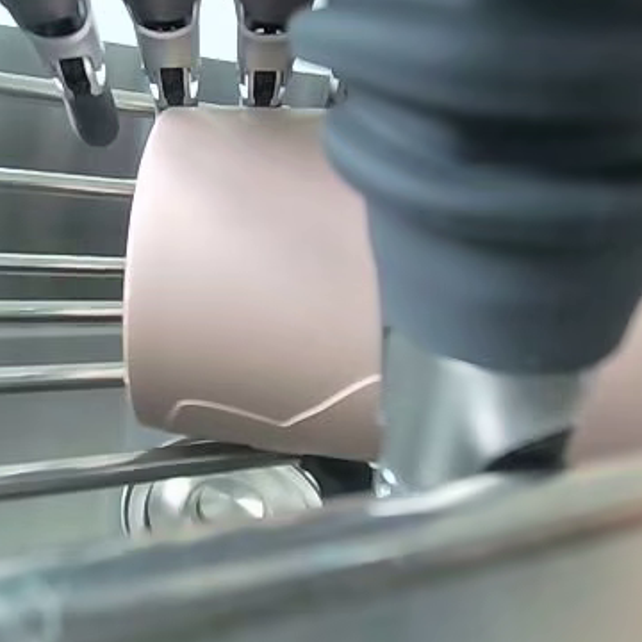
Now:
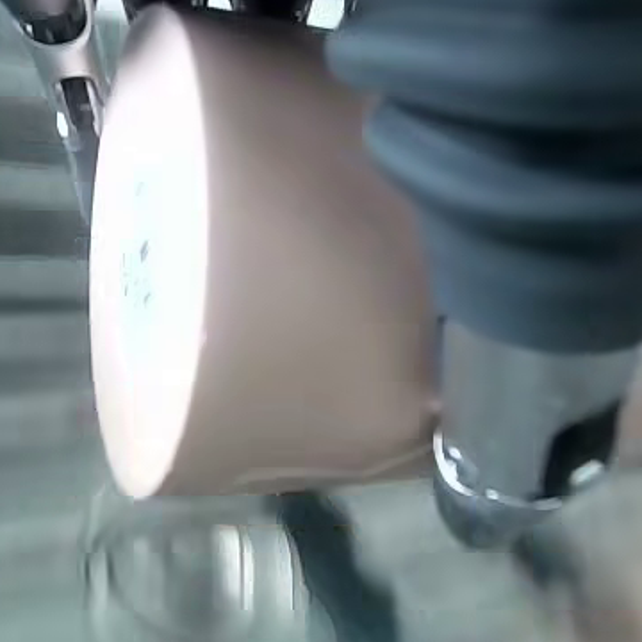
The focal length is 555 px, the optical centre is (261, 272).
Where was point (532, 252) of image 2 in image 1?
on the gripper
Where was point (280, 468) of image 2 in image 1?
moved
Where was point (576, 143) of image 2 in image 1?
on the gripper
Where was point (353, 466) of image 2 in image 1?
moved
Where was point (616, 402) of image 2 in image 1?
on the gripper
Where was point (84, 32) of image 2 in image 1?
on the gripper
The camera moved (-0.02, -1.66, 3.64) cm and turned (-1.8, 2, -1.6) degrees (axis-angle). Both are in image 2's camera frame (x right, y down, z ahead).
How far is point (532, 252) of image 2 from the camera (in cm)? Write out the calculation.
Same point in image 1: it moves with the camera, so can't triangulate
Depth by eye ≈ 5.8 cm
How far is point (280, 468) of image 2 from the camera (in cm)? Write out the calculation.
Same point in image 1: it moved, so can't triangulate
Depth by eye ≈ 8.0 cm
